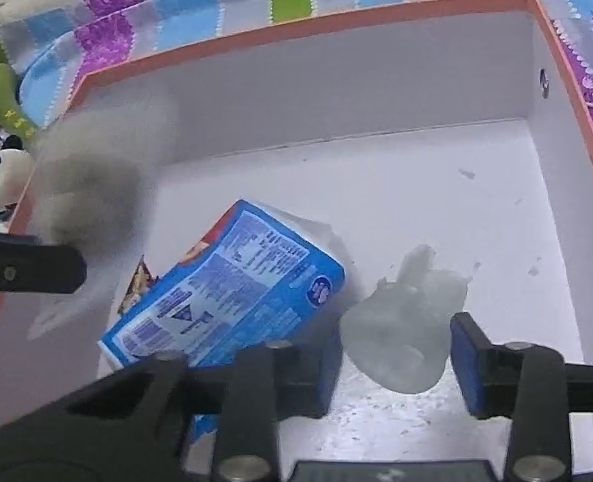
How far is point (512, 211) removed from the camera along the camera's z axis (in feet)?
1.03

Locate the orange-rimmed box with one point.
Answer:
[566, 157]

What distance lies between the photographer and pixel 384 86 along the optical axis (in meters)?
0.34

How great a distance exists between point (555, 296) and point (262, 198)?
0.22m

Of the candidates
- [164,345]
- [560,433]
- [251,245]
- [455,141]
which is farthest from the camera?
[455,141]

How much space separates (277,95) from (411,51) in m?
0.10

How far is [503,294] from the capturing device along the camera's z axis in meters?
0.29

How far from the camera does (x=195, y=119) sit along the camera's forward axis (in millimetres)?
390

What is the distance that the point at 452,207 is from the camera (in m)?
0.33

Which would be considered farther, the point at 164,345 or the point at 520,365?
the point at 164,345

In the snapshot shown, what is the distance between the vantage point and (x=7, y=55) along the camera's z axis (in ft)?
2.09

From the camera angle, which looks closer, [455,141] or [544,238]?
[544,238]

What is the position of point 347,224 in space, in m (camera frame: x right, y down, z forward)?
(0.036, -0.012, 0.352)

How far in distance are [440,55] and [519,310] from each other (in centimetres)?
17.6

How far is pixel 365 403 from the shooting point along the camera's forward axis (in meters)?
0.28

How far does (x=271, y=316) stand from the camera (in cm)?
27.6

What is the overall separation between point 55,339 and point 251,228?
6.20 inches

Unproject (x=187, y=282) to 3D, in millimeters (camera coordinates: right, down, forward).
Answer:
(-68, 26, 306)
